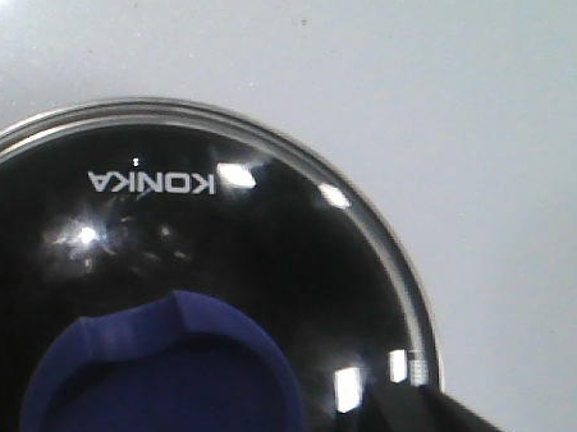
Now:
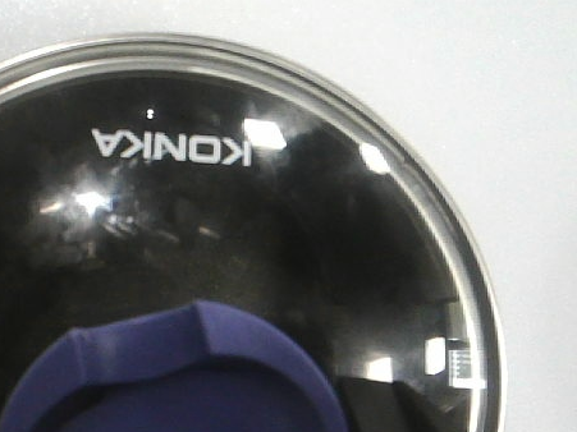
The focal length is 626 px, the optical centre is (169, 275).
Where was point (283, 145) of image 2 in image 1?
[242, 177]
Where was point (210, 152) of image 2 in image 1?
[182, 185]
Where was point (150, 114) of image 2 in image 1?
[133, 158]
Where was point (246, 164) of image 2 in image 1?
[211, 192]
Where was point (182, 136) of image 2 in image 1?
[159, 173]
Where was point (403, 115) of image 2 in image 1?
[352, 152]
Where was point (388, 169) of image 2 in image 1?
[327, 191]
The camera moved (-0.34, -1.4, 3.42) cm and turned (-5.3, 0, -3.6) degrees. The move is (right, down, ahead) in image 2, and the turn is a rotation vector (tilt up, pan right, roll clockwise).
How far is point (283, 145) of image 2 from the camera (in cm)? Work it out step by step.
In image 1: (242, 177)
Lens distortion: small
Without the rotation = (242, 177) rotated by (5.3, 0, 3.6) degrees = (251, 122)
Disparity in x = 251 − 283 = -32 px
Pixels from centre = 251 − 169 = 82 px
Depth = (focal length × move right − pixels from centre × move ahead) / disparity = (626 × (-0.34) − 82 × 3.42) / (-32) = (-212.84 − 280.44) / (-32) = -493.28 / (-32) = 15.4 cm
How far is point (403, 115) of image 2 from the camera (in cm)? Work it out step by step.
In image 1: (352, 152)
Lens distortion: small
Without the rotation = (352, 152) rotated by (5.3, 0, 3.6) degrees = (365, 103)
Disparity in x = 365 − 403 = -38 px
Pixels from centre = 365 − 169 = 196 px
Depth = (focal length × move right − pixels from centre × move ahead) / disparity = (626 × (-0.34) − 196 × 3.42) / (-38) = (-212.84 − 670.32) / (-38) = -883.16 / (-38) = 23.2 cm
